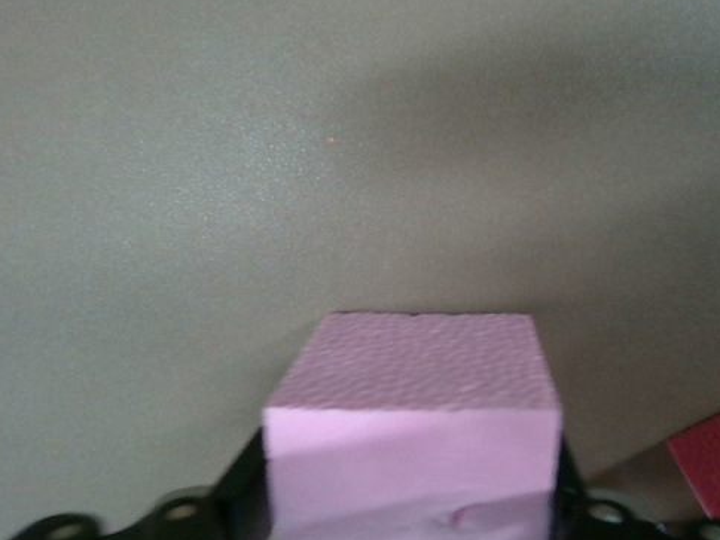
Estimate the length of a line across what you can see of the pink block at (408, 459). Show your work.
Actual size ≈ 5.9 cm
Edges: (270, 459), (555, 459)
Size in pixels = 555 - 270 = 285 px
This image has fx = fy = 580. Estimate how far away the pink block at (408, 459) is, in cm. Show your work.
Depth = focal length * actual size / size in pixels = 580 * 5.9 / 285 = 12.0 cm
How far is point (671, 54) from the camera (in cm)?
15.6
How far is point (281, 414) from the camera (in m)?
0.117
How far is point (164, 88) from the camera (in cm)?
16.1
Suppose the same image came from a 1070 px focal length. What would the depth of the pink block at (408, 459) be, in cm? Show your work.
Depth = focal length * actual size / size in pixels = 1070 * 5.9 / 285 = 22.2 cm
